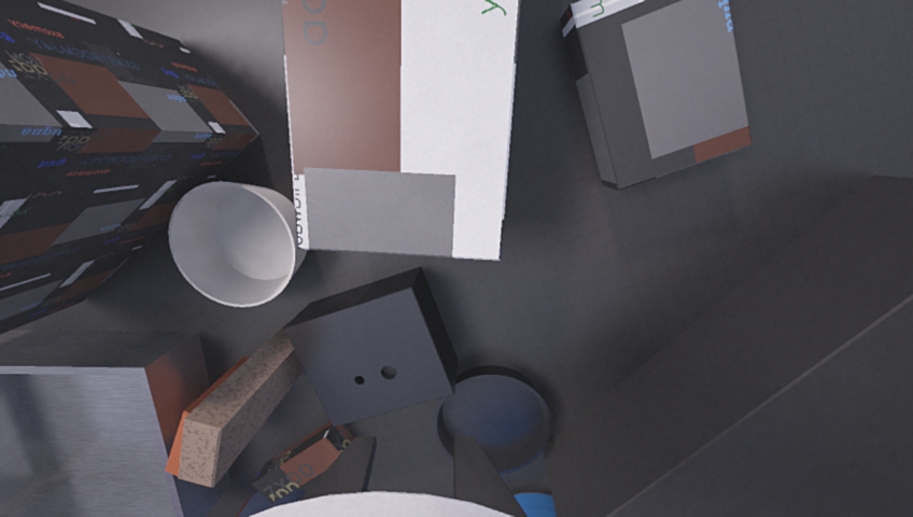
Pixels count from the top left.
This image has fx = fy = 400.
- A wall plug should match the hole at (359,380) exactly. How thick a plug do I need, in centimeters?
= 0.5
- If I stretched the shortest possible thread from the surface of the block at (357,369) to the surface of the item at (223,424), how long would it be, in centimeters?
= 0.6
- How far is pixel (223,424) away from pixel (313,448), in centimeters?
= 9.3
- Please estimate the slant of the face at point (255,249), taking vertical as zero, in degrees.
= 90
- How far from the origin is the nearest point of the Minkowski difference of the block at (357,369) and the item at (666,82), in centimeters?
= 10.3
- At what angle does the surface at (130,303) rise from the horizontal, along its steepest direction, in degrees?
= 0
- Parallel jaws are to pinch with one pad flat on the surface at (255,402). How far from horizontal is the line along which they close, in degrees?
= 0
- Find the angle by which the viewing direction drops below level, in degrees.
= 74
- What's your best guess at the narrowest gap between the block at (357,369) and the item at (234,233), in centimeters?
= 1.5
